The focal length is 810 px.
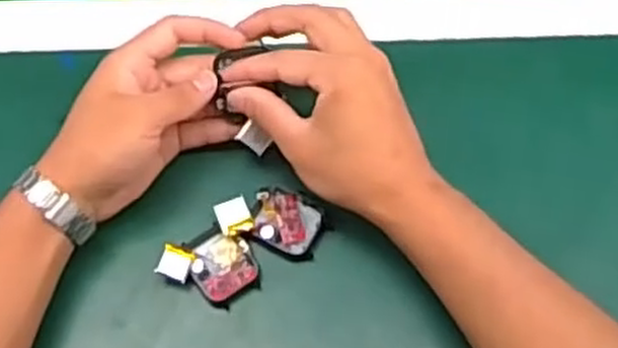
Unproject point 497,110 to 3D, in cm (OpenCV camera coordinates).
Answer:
(12.4, -4.2, 54.0)

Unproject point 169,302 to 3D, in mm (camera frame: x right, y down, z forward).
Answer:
(-83, 77, 473)

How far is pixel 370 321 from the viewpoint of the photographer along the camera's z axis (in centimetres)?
47.1

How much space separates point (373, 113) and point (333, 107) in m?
0.021

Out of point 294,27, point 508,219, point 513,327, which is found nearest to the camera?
point 513,327

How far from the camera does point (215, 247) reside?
0.483m

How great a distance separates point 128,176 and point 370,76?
149mm

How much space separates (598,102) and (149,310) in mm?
313

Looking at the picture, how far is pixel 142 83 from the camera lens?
0.463m

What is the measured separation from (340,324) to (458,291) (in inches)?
3.17

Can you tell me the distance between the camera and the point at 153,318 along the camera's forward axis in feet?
1.539

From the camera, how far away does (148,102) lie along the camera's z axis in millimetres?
448

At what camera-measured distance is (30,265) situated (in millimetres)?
432

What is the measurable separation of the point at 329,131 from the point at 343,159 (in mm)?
17

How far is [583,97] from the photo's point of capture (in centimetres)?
53.4

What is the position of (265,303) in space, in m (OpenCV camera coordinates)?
(-0.026, 0.077, 0.476)

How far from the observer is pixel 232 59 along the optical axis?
0.477 m

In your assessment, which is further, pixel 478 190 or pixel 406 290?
pixel 478 190

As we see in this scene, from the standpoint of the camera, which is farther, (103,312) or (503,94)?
(503,94)

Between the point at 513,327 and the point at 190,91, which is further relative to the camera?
the point at 190,91

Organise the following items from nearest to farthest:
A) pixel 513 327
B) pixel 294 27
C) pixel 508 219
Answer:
pixel 513 327 < pixel 294 27 < pixel 508 219

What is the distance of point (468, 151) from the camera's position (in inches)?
21.17

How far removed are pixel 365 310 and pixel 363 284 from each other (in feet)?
0.052
